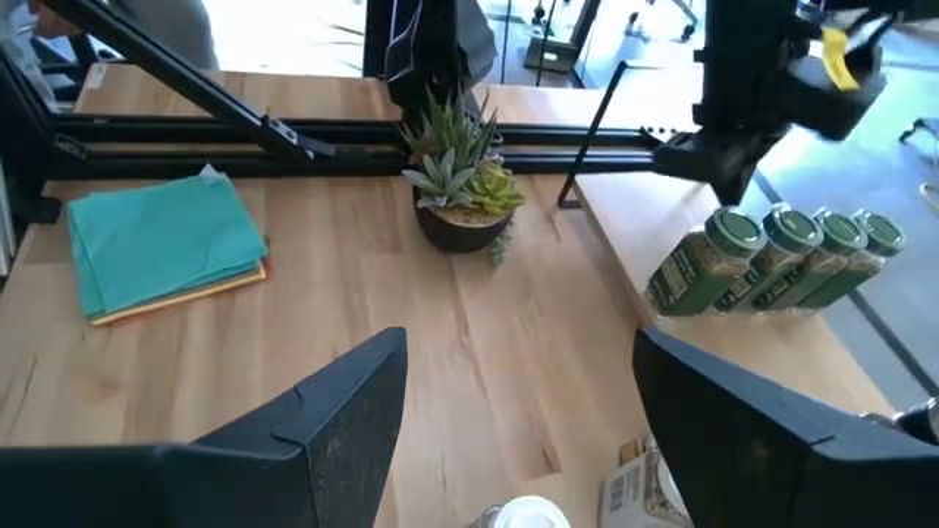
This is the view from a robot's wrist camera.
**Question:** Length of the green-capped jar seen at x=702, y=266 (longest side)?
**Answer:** 11.0 centimetres

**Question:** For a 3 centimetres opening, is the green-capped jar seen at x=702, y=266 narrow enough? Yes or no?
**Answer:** No

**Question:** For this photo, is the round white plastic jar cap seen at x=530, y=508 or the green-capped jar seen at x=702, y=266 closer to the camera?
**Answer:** The round white plastic jar cap

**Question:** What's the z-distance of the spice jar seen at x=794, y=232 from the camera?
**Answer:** 37.4 centimetres

